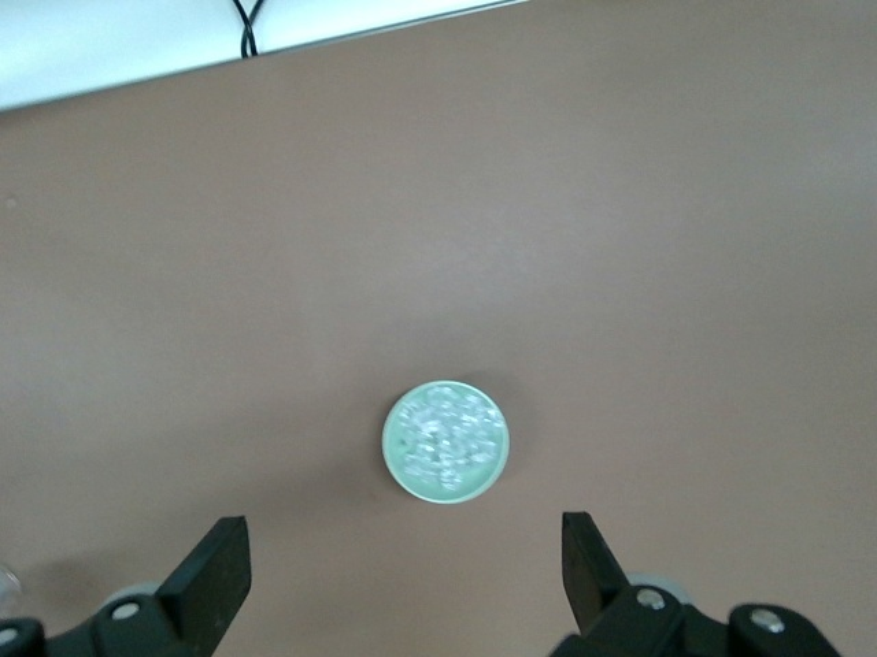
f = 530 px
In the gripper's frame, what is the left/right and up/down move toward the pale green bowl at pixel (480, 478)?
Right: 5.7 cm, then down: 15.2 cm
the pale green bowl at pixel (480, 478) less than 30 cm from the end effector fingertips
No
